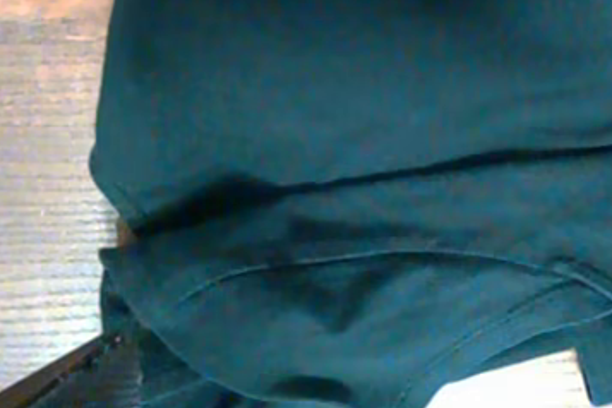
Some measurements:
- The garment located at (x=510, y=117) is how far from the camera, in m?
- Somewhere near 0.193 m.
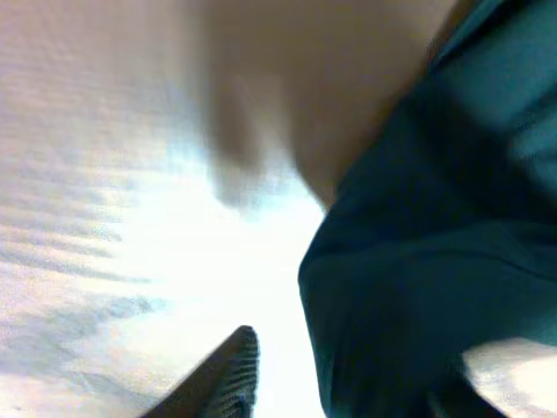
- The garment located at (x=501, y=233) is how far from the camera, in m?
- Somewhere near 0.153 m.
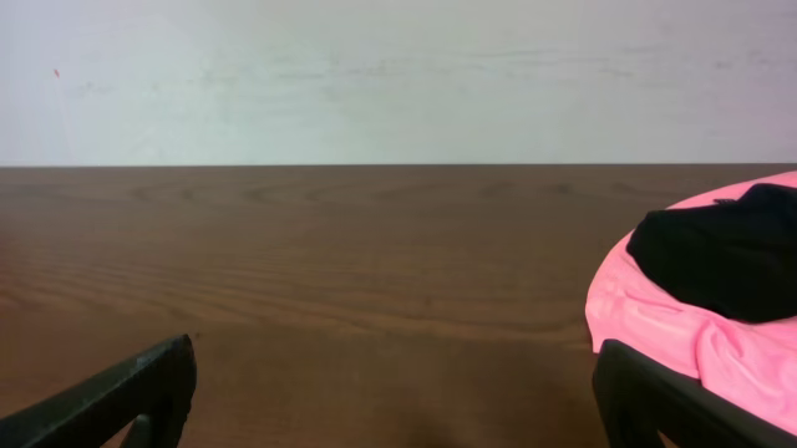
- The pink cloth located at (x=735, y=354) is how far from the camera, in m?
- Somewhere near 0.285 m.
